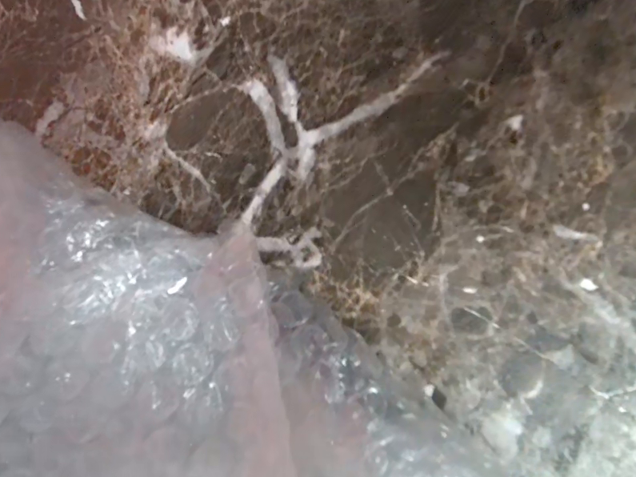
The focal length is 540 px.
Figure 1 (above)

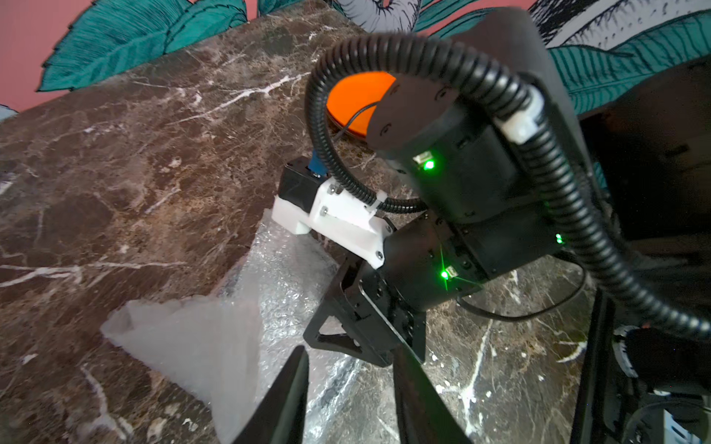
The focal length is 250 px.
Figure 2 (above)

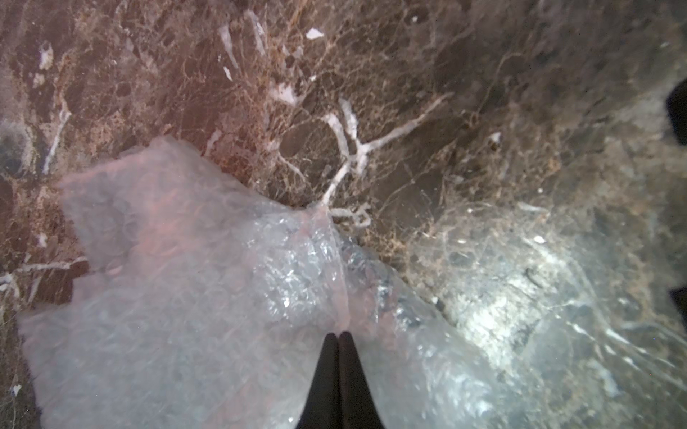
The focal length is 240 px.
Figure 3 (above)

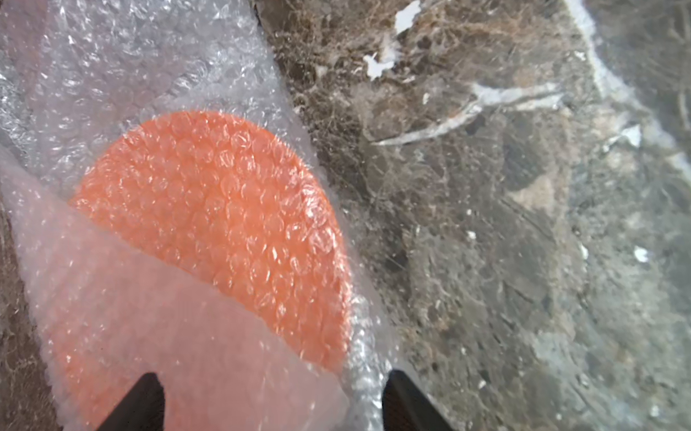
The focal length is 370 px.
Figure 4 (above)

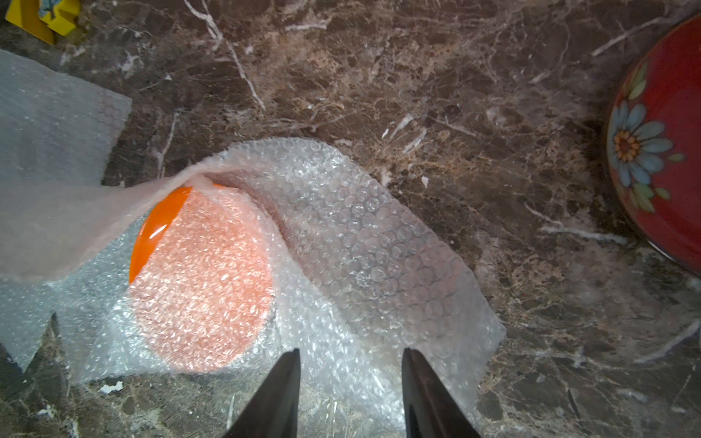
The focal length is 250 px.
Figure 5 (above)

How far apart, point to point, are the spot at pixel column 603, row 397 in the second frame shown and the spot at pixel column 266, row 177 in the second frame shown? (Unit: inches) 18.4
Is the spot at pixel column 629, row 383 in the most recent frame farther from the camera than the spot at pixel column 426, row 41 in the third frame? yes
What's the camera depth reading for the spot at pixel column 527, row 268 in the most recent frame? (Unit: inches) 6.7
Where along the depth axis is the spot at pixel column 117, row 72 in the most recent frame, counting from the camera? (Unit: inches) 11.2
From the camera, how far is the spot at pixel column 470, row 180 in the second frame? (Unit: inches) 3.9
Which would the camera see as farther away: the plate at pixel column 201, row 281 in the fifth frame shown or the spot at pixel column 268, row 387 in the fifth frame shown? plate at pixel column 201, row 281 in the fifth frame shown
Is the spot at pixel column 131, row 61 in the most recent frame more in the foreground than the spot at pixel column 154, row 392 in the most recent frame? no
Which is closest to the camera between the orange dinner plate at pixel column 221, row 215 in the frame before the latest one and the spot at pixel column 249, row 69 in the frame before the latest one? orange dinner plate at pixel column 221, row 215 in the frame before the latest one
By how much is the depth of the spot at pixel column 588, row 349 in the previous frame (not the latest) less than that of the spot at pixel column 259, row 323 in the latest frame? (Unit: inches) 1.2
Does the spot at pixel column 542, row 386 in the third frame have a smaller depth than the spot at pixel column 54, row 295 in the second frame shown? yes
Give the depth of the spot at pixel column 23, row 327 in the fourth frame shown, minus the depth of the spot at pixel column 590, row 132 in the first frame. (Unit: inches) 1.8
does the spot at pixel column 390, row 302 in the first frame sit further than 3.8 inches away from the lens yes
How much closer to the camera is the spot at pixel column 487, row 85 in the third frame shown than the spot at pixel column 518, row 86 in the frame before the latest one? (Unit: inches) 2.2
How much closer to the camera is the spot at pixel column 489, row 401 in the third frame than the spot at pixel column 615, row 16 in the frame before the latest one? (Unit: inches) 1.9
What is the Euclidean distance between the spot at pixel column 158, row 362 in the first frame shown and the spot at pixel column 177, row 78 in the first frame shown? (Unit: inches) 3.2
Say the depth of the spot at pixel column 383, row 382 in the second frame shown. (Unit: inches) 10.1
